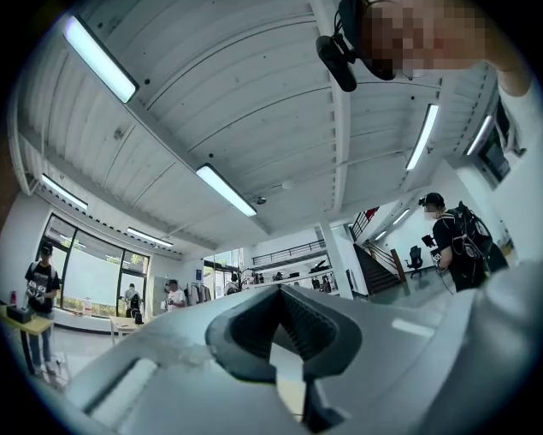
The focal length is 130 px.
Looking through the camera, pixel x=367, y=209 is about 2.34 m away.
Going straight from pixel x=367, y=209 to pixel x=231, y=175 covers 2.66 m.
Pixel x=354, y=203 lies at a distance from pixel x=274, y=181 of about 1.89 m.
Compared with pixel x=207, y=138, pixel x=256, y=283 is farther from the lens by 1.29 m.
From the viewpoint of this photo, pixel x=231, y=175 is 1.52 m away.
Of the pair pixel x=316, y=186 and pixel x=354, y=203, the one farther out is pixel x=354, y=203.
